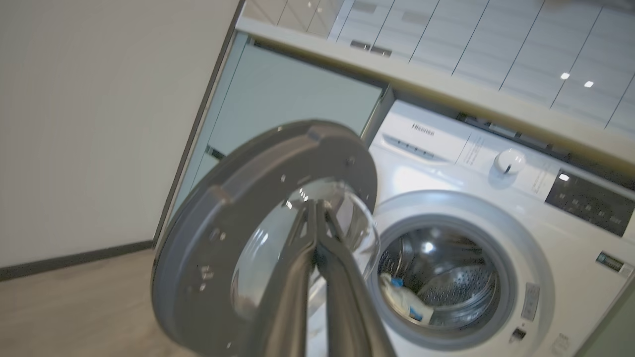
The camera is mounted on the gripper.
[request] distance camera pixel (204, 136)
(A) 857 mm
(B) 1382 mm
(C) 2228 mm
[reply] (A) 857 mm
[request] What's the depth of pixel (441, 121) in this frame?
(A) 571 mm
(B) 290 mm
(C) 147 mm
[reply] (A) 571 mm
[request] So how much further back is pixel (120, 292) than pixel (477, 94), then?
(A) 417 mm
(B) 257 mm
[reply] (B) 257 mm
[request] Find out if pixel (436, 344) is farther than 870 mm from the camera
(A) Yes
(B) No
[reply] (B) No
